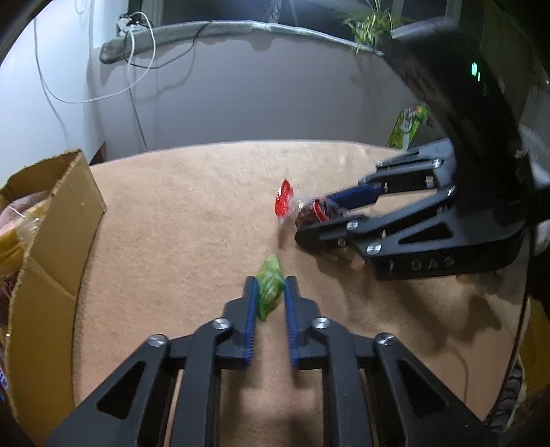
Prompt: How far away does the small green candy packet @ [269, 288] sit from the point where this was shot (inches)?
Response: 4.6in

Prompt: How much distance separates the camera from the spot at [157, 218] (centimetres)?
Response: 15.6cm

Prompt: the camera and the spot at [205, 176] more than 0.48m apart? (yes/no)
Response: no

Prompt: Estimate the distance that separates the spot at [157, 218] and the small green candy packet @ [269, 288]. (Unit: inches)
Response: 4.3in

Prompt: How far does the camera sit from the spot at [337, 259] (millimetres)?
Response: 153mm

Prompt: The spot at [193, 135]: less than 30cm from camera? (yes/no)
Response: no

